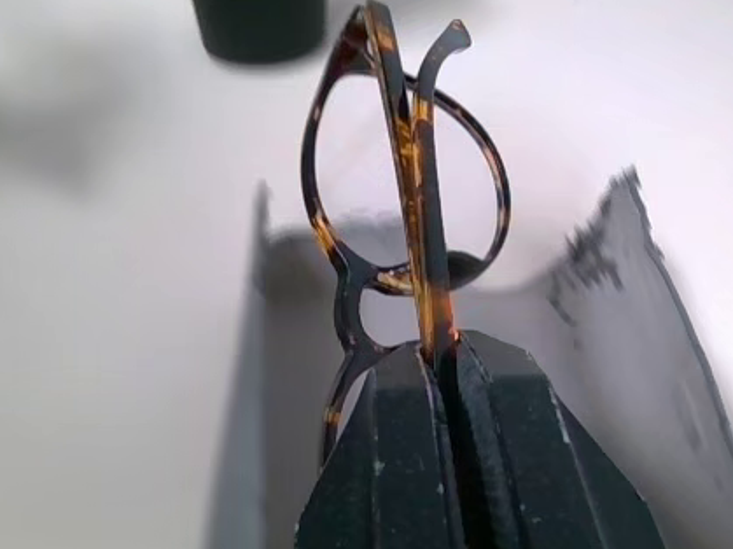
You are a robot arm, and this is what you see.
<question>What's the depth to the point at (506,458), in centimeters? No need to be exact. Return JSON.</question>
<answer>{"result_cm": 7}</answer>
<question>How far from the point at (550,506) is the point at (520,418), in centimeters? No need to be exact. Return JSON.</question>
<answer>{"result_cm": 1}</answer>
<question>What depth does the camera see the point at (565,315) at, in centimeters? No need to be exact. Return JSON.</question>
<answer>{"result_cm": 20}</answer>
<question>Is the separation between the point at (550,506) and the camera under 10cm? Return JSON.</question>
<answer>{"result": true}</answer>
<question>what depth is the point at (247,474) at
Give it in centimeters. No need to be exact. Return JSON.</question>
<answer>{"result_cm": 17}</answer>
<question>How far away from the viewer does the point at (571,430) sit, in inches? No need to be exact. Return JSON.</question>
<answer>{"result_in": 3}</answer>
